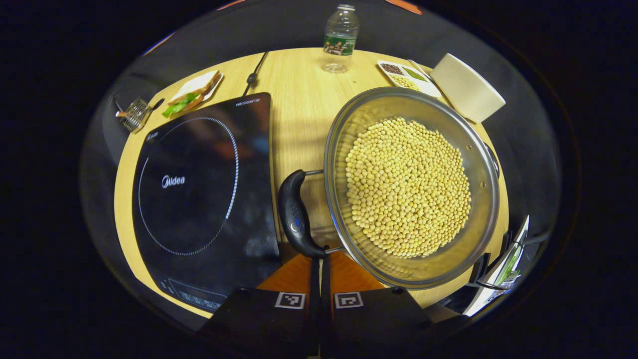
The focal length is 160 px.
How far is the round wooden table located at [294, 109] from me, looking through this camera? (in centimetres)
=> About 20.8 cm from the camera.
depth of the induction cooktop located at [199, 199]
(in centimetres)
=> The camera is 13.2 cm from the induction cooktop located at [199, 199].
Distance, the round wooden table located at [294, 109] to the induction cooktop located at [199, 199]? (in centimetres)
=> I get 18.3 cm.
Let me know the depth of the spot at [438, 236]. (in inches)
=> Somewhere near 6.2 in.
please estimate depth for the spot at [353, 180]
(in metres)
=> It's about 0.175 m away.
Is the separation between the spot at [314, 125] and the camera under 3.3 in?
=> no
